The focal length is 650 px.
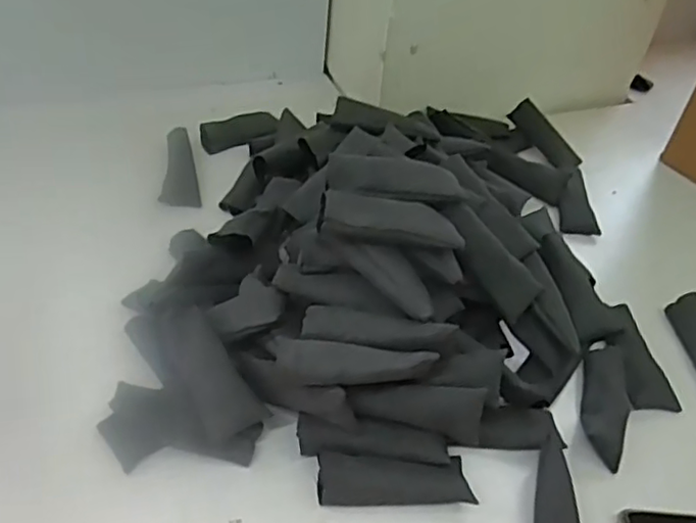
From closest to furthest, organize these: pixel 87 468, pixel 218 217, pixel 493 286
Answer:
pixel 87 468
pixel 493 286
pixel 218 217

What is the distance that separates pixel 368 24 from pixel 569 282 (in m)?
0.395

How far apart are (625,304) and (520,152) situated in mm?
278

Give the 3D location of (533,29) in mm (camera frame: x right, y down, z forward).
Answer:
(247, -310, 871)

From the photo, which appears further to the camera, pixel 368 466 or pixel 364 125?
pixel 364 125

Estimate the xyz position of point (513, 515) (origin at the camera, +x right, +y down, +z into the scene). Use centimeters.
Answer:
(11.7, 17.9, 46.0)

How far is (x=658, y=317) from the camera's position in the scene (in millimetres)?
617

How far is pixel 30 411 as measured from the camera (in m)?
0.483

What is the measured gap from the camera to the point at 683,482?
496mm

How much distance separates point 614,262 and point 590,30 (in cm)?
37.7

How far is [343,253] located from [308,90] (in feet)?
1.551

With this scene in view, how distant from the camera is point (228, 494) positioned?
44.9 centimetres

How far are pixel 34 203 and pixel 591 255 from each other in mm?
581

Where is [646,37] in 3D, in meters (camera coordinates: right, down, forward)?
(0.417, -0.313, 0.911)

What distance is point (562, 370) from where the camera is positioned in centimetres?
53.6

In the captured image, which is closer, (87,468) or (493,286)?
(87,468)

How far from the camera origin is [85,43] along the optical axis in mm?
943

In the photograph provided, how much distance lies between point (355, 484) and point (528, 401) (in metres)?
0.154

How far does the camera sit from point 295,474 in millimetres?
463

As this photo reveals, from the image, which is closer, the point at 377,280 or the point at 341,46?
the point at 377,280

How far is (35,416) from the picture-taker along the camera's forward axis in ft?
1.578

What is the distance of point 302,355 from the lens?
0.434 meters

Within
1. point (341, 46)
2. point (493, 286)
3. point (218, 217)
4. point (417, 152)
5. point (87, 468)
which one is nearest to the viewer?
point (87, 468)
